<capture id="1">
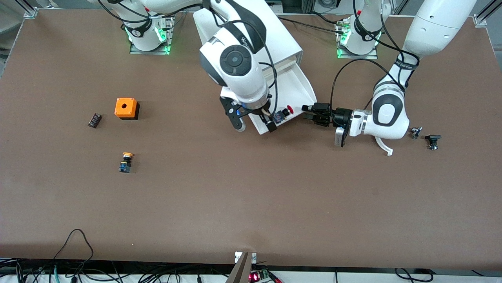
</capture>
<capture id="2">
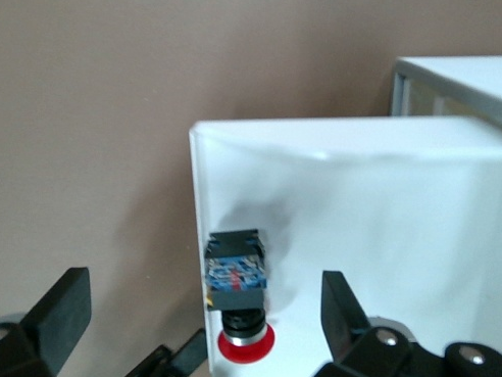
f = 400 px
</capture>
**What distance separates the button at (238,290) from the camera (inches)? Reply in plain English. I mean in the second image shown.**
Its depth is about 8.7 in.

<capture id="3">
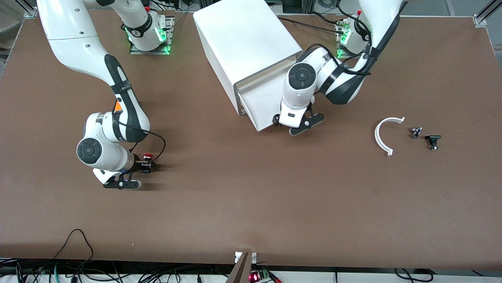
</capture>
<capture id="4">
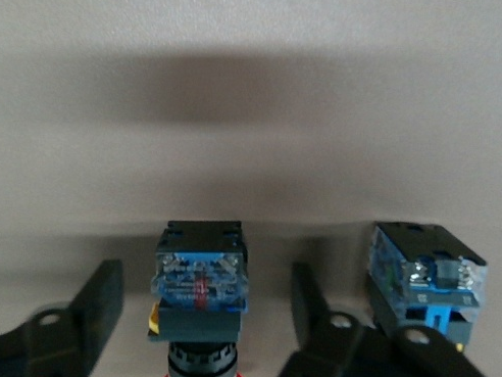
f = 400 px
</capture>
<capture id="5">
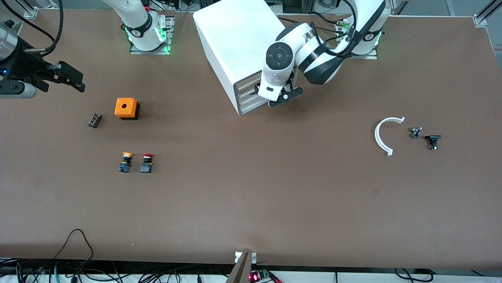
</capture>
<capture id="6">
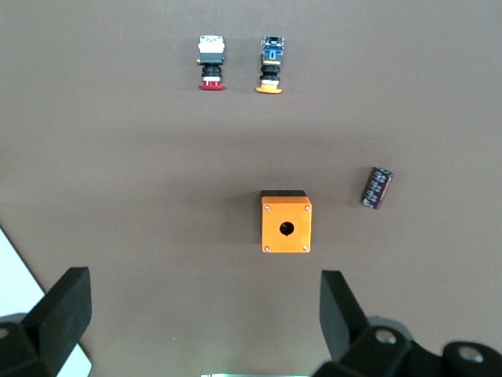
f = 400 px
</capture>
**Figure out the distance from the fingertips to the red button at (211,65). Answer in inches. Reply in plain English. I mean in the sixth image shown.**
The gap is 17.6 in.

